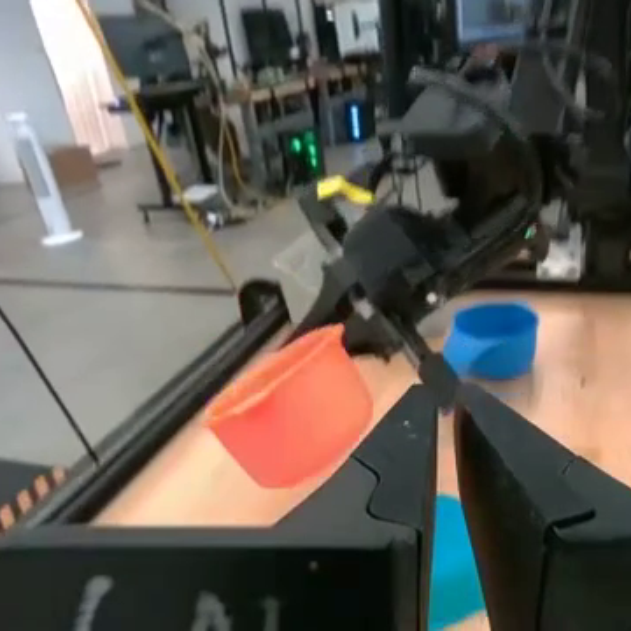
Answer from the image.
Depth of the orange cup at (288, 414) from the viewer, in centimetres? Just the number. 28.3
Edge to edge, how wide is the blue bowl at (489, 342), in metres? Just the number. 0.078
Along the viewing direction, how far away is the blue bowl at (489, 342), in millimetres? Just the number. 489
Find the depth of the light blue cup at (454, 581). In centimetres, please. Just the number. 30.3
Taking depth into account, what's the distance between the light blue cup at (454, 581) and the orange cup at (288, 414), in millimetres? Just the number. 128
